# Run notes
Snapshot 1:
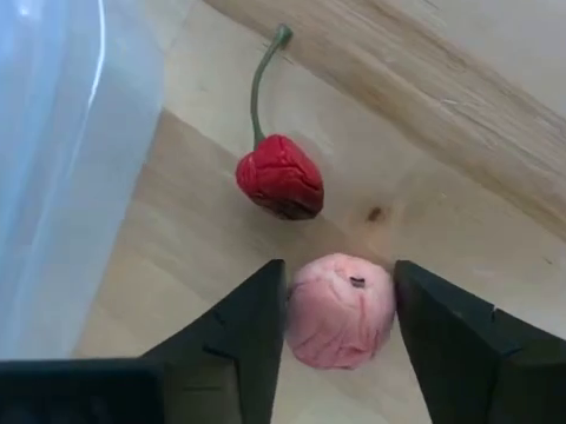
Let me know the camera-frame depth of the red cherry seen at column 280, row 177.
3.7 inches
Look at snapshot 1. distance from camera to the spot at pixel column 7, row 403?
1.4 inches
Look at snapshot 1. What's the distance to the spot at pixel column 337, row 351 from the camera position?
3.7 inches
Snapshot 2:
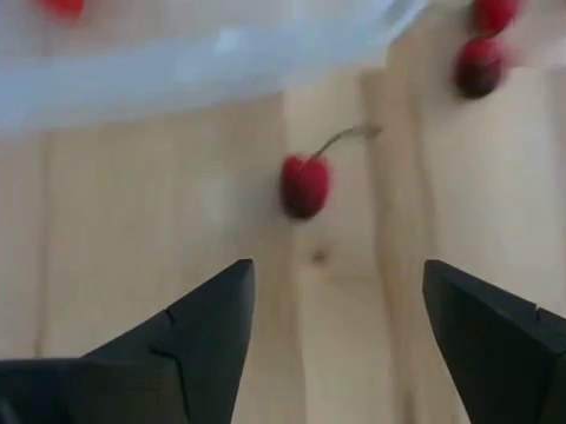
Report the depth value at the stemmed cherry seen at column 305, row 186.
5.5 inches
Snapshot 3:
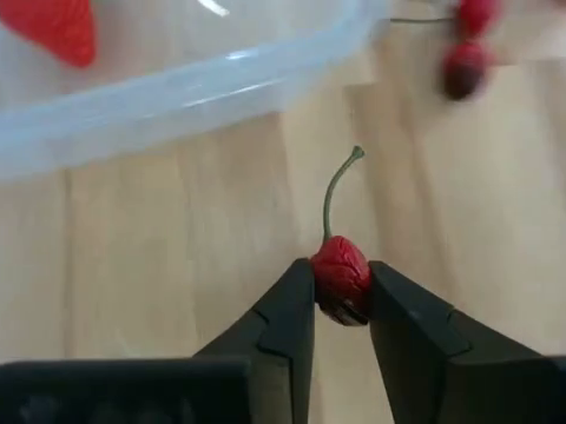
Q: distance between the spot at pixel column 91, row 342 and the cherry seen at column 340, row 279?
4.3 inches
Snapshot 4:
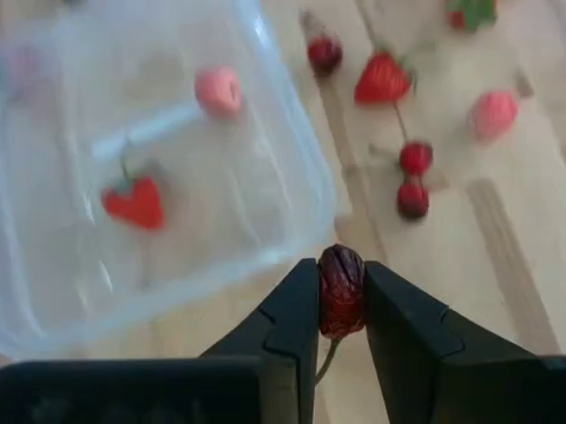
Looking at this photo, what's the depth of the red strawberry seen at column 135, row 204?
9.3 inches
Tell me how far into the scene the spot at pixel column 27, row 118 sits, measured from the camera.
11.8 inches
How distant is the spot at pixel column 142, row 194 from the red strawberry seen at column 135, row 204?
0.3 inches
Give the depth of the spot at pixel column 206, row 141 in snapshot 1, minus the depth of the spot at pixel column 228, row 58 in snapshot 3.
-2.1 inches
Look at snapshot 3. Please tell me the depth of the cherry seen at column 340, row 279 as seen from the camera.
4.0 inches
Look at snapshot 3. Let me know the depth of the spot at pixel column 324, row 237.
6.0 inches
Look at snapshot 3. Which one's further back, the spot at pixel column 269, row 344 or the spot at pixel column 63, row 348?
the spot at pixel column 63, row 348
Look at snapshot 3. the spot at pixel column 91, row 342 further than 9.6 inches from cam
no
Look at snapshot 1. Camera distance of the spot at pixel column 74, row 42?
4.3 inches
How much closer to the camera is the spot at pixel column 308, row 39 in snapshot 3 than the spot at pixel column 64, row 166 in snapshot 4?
4.4 inches
